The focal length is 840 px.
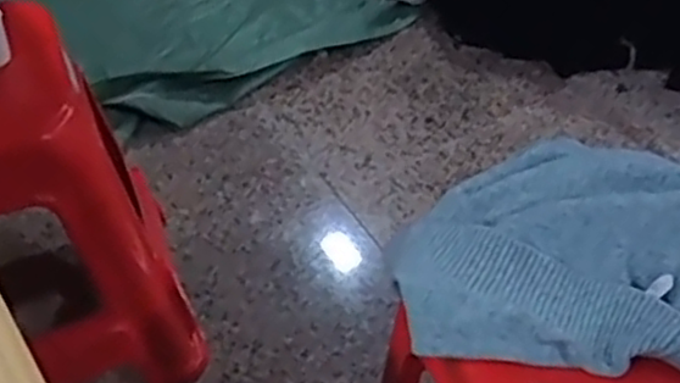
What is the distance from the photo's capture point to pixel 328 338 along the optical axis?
4.563 ft

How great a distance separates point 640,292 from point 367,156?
917 millimetres

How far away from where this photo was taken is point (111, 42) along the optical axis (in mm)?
1877

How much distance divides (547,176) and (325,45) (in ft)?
3.382

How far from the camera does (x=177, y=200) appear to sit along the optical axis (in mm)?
1584

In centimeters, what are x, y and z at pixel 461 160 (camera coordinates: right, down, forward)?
(23.8, -6.1, 164.4)

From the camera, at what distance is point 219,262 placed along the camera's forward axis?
4.886ft

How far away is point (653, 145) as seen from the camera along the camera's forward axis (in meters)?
1.636

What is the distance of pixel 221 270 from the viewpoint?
1.479 meters

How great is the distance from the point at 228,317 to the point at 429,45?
2.615 feet

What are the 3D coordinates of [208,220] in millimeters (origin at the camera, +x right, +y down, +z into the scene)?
(-236, 52, 1560)

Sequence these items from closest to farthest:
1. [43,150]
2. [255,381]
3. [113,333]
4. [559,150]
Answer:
1. [559,150]
2. [43,150]
3. [113,333]
4. [255,381]

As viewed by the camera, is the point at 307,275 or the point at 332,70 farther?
the point at 332,70

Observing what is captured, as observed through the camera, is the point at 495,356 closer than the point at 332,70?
Yes

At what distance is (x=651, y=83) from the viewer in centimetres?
178.3

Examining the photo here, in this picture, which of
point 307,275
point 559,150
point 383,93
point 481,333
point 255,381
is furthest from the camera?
point 383,93

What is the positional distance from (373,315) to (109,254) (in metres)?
0.469

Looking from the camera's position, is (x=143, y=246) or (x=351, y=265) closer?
(x=143, y=246)

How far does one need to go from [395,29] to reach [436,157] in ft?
1.301

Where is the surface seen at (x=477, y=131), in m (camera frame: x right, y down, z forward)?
(0.276, -0.121, 1.684)

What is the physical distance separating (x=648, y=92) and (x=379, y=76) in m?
0.578

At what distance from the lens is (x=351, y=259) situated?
1.492m

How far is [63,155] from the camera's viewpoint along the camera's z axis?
3.461 ft
